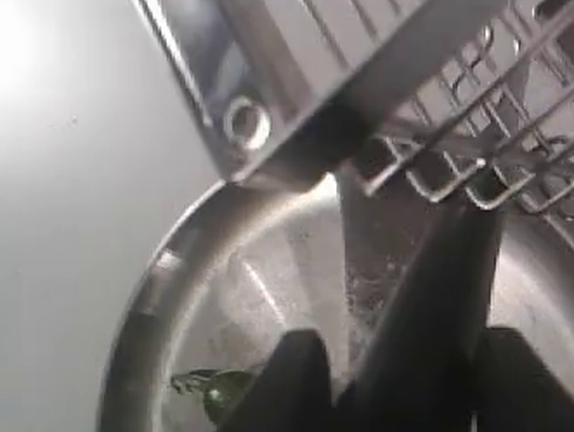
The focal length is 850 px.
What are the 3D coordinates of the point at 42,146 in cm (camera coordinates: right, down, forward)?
(-13.4, -3.9, 49.4)

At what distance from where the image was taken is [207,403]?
1.228 ft

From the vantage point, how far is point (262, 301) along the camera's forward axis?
1.238 feet

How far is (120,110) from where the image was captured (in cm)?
45.8

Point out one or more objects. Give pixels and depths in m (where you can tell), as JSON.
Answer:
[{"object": "holder", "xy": [522, 4]}, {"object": "handle", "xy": [410, 366], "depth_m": 0.112}]

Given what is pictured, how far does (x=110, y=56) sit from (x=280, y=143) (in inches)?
15.62

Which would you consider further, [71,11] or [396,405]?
[71,11]

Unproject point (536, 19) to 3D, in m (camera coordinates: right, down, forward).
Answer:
(0.092, -0.073, 0.308)

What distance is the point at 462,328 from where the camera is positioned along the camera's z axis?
4.65 inches

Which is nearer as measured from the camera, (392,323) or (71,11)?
(392,323)

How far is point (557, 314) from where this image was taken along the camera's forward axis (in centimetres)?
29.1

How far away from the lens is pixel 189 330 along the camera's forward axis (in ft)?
1.310

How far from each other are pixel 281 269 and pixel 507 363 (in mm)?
268

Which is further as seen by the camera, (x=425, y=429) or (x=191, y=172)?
(x=191, y=172)

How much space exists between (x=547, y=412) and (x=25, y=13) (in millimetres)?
489

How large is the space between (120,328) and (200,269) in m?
0.049

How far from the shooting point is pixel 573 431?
89 mm

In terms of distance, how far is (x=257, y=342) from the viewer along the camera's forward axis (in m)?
0.375
